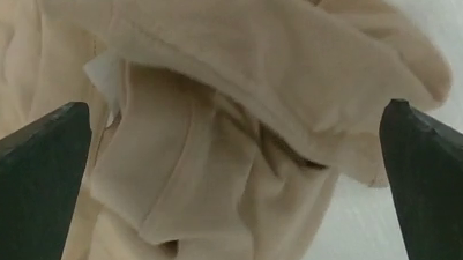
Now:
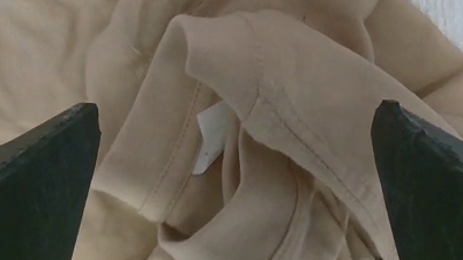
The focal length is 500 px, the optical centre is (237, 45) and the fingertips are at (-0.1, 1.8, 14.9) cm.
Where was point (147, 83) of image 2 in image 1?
[44, 57]
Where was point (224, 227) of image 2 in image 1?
[121, 153]
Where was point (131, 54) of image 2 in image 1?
[35, 38]
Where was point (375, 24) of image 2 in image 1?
out of view
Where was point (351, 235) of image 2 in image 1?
[265, 143]
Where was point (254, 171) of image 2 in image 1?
[140, 96]
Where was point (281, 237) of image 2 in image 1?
[179, 150]
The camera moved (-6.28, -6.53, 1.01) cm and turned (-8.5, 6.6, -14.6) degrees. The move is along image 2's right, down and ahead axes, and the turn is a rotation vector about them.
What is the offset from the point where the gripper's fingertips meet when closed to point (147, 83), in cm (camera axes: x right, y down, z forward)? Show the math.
Match in image 1: (44, 57)
Lens distortion: small
Corrected for the turn = (44, 57) rotated by (8.5, -6.6, 14.6) degrees = (-15, -79)
Disparity in x = -15 - 147 = -162 px
Pixels from centre = -15 - 237 = -252 px
Depth = (focal length * move right - pixels from centre * move ahead) / disparity = (500 * (-6.28) - (-252) * 1.01) / (-162) = (-3140 - (-254.52)) / (-162) = -2885.48 / (-162) = 17.8 cm
Right of the camera = (x - centre x) * depth / focal length = (147 - 237) * 17.8 / 500 = -3.2 cm
Down from the camera = (y - centre y) * depth / focal length = (83 - 45) * 17.8 / 500 = 1.4 cm
From the fingertips = (right, down, depth) - fingertips = (-3.2, 1.4, 17.8) - (-0.1, 1.8, 14.9) = (-3.1, -0.4, 2.9) cm
Between the fingers? no
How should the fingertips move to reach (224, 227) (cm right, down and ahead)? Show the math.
Match in image 1: (121, 153)
Lens distortion: small
Corrected for the turn = (121, 153) rotated by (8.5, -6.6, 14.6) degrees = (46, 40)
Disparity in y = 40 - 227 = -187 px
Pixels from centre = 40 - 45 = -5 px
Depth = (focal length * move down - pixels from centre * move ahead) / disparity = (500 * (-6.53) - (-5) * 1.01) / (-187) = (-3265 - (-5.05)) / (-187) = -3259.95 / (-187) = 17.4 cm
Right of the camera = (x - centre x) * depth / focal length = (224 - 237) * 17.4 / 500 = -0.5 cm
Down from the camera = (y - centre y) * depth / focal length = (227 - 45) * 17.4 / 500 = 6.3 cm
From the fingertips = (right, down, depth) - fingertips = (-0.5, 6.3, 17.4) - (-0.1, 1.8, 14.9) = (-0.4, 4.5, 2.5) cm
Between the fingers? no
